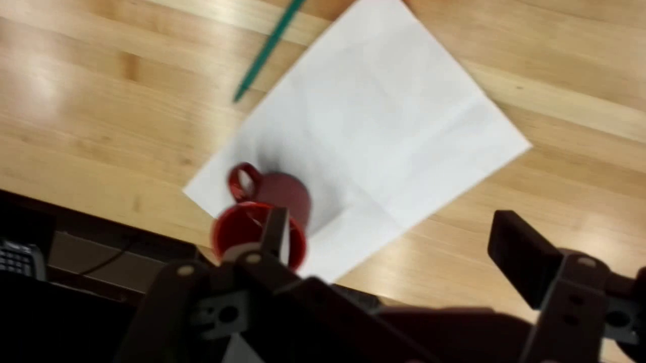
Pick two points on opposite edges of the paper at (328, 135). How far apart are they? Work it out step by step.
True size ≈ 21.1 cm
Endpoints: (279, 81), (411, 226)
Size in the image = √((411 − 279)² + (226 − 81)²) = 196 px
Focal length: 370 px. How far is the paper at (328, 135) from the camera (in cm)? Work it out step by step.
Distance from the camera = focal length × true size / size in the image = 370 × 21.1 / 196 = 39.8 cm
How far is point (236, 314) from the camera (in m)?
0.11
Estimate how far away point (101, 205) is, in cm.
44.8
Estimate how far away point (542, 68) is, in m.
0.33
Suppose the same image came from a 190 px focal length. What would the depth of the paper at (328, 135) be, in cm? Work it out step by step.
Distance from the camera = focal length × true size / size in the image = 190 × 21.1 / 196 = 20.5 cm
